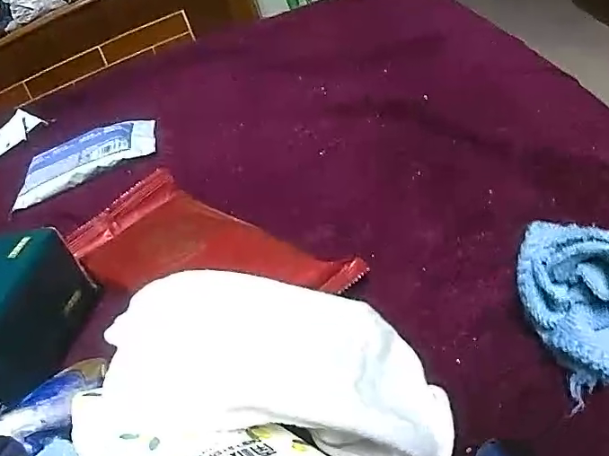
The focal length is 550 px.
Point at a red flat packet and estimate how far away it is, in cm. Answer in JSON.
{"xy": [202, 243], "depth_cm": 26.2}
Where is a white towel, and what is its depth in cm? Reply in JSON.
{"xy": [274, 351], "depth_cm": 15.5}
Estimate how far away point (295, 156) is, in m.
0.349
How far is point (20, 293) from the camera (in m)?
0.242
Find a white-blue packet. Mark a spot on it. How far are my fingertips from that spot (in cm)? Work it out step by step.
Where the fingertips would meet: at (257, 433), depth ≈ 12.9 cm
White-blue packet: at (85, 153), depth ≈ 44.1 cm
Ahead = object depth − fingertip depth = 44.1 − 12.9 = 31.2 cm
Right of the fingertips ≈ -14.1 cm
Down from the fingertips ≈ -14.3 cm
Straight-line distance = √(ahead² + right² + down²) = √(31.2² + (-14.1)² + (-14.3)²) = 37.1 cm
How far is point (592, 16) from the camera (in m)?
2.208
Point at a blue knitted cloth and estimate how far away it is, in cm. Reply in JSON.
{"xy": [588, 297], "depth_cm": 15.5}
